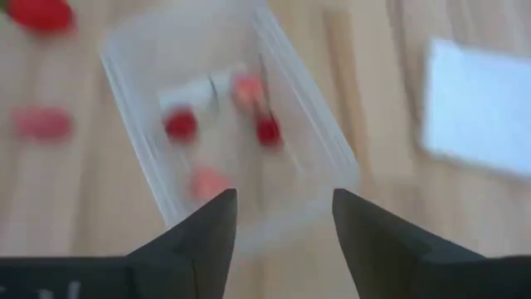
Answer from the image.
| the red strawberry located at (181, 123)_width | 2.6 centimetres. |
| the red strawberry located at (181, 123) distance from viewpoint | 22.1 centimetres. |
